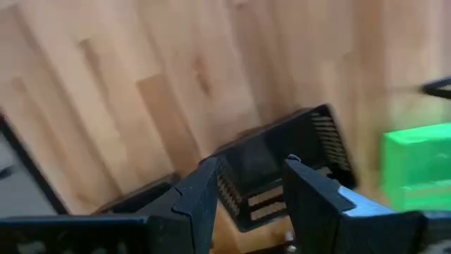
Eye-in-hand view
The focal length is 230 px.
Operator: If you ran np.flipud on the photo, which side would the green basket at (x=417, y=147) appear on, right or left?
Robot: Right.
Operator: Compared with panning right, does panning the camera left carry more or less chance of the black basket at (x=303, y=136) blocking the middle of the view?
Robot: Less.
